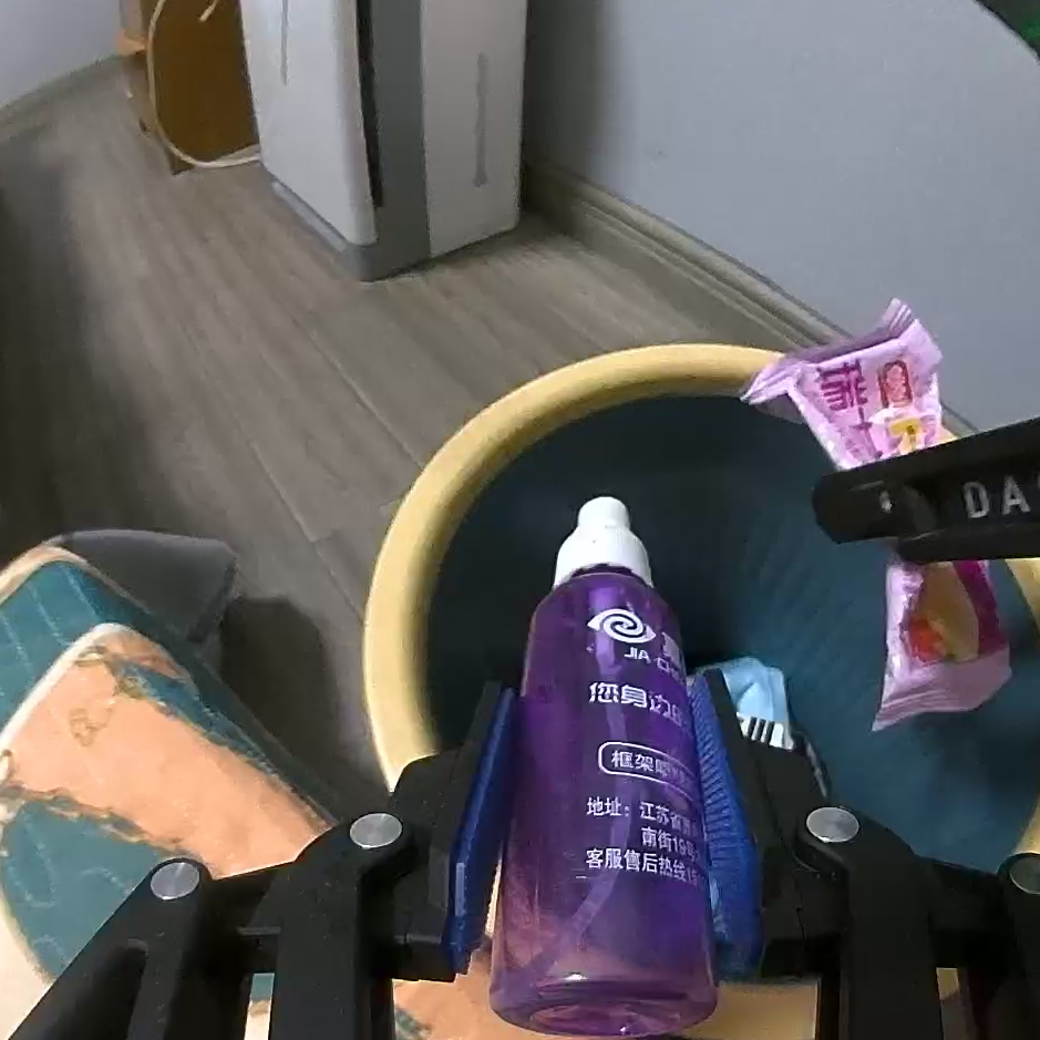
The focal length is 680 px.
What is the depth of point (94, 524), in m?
0.500
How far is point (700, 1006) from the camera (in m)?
0.073
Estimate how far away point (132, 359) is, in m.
0.635
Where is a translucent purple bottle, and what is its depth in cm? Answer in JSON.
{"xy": [607, 796], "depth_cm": 9.1}
